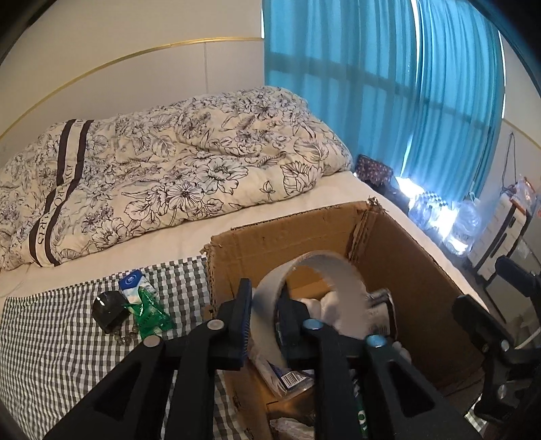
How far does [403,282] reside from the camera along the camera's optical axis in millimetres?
219

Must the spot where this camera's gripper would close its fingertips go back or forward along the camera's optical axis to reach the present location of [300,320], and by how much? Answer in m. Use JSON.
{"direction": "back", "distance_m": 0.047}

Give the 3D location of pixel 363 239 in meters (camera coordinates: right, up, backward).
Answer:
(0.149, -0.010, -0.281)

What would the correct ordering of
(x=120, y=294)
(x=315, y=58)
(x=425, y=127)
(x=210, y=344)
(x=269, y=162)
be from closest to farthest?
(x=210, y=344) → (x=120, y=294) → (x=269, y=162) → (x=315, y=58) → (x=425, y=127)

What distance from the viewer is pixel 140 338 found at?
26.3 cm

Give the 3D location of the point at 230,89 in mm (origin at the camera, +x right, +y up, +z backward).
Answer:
(-180, 798, -960)

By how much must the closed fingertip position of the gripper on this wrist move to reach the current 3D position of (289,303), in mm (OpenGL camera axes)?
(13, 1, 35)

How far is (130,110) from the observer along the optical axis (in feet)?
2.683

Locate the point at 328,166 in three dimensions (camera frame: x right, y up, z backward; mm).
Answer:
(183, 182, -536)

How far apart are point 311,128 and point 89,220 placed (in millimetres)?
701

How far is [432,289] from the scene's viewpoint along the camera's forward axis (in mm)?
171

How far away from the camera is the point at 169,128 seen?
618 mm

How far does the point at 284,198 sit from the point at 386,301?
36.1 centimetres

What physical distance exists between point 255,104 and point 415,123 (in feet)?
6.290

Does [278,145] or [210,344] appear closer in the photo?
[210,344]

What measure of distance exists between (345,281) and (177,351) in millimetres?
125

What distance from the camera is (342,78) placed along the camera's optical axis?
1116 millimetres

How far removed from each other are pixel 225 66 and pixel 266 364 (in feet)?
4.135

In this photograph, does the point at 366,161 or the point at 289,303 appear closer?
the point at 289,303

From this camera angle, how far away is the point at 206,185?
471 millimetres

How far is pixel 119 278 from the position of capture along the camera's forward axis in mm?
349

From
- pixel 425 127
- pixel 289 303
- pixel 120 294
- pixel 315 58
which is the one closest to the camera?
pixel 289 303

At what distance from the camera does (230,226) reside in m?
0.465

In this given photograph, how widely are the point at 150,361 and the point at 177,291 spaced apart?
0.306 meters

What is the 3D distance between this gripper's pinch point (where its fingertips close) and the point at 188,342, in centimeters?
7.1

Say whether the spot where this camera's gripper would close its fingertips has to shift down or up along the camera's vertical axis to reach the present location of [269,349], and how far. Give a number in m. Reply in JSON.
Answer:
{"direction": "down", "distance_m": 0.033}

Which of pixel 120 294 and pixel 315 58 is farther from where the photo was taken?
pixel 315 58
